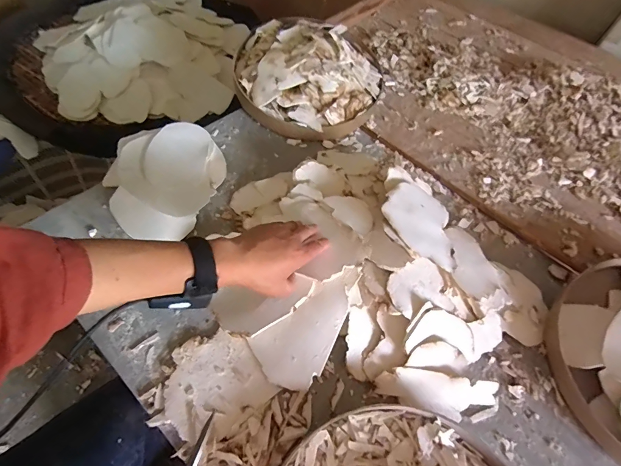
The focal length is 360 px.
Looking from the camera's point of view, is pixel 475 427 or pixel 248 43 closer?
pixel 475 427

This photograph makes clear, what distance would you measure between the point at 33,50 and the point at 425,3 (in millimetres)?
1266

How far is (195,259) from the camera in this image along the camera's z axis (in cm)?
36.1

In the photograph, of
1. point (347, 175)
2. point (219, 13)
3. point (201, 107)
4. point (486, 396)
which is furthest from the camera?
point (219, 13)

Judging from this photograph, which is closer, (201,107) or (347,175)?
(347,175)

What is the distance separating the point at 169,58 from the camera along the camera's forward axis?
1078mm

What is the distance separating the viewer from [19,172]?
3.227ft

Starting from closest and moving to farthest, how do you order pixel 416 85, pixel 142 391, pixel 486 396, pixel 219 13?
pixel 142 391 → pixel 486 396 → pixel 416 85 → pixel 219 13

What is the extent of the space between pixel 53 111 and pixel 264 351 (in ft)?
3.633

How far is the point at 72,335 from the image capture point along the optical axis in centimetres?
97.8

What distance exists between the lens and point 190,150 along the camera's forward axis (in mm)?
563

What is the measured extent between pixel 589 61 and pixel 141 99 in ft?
3.830

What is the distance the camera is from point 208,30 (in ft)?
4.003

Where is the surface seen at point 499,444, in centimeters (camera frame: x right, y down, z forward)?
(22.5, 25.4, 45.1)

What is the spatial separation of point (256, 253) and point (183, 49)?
3.124 feet

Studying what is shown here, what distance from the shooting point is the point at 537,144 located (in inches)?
29.11

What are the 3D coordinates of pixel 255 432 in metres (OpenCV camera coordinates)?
(-0.064, 0.226, 0.405)

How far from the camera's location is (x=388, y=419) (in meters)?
0.433

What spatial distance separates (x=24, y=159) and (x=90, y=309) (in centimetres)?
94.6

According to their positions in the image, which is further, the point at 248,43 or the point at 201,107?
the point at 201,107

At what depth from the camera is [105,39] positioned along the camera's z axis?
999 mm

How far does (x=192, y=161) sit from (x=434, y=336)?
429 mm

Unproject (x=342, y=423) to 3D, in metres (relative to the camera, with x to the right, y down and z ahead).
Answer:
(0.036, 0.220, 0.419)
